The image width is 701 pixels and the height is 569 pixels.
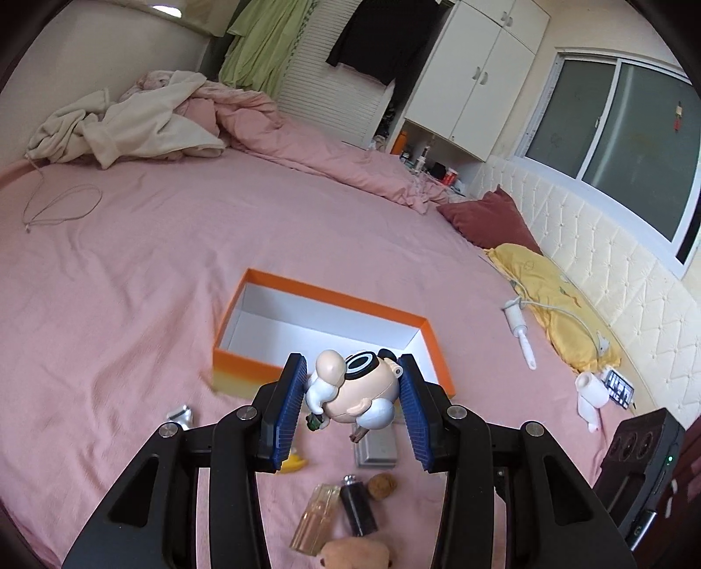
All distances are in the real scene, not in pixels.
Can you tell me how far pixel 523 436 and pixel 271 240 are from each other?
48.1 centimetres

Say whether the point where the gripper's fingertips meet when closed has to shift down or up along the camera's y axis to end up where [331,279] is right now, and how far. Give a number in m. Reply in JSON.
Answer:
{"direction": "up", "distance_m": 0.057}

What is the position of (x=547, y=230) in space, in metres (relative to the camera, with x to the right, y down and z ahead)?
(0.951, -0.296, 1.006)

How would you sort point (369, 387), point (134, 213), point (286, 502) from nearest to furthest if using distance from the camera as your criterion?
point (369, 387), point (286, 502), point (134, 213)

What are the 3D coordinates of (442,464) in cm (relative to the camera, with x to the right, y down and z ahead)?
(2.8, 5.1, 6.4)

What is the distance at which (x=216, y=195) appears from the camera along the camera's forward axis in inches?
21.25

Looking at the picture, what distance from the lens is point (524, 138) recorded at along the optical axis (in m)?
1.221

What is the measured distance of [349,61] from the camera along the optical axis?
41.91 inches

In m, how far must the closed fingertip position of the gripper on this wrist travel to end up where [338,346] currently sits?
0.213

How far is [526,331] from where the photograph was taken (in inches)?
21.64

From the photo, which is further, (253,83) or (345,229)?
(253,83)

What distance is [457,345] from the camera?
44.2cm

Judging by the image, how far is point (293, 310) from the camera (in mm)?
327

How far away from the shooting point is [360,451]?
231 mm

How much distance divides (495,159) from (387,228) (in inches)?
50.51

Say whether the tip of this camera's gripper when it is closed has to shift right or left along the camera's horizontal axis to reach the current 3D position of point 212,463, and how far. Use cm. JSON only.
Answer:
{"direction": "left", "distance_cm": 3.4}

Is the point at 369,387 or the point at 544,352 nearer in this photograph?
the point at 369,387

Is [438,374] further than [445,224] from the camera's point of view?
No

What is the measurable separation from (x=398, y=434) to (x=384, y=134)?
1.684 meters

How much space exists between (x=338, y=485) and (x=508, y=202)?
3.937 ft

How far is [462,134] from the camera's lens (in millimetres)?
1392

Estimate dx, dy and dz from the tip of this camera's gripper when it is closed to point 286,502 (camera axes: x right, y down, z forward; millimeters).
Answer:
(-52, 144, 44)

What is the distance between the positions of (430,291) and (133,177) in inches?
30.16

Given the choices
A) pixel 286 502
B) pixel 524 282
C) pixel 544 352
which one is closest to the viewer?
pixel 286 502

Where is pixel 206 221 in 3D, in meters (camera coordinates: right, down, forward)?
(-0.266, -0.134, 0.444)

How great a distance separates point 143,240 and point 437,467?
1.530ft

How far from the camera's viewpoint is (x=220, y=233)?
0.433 metres
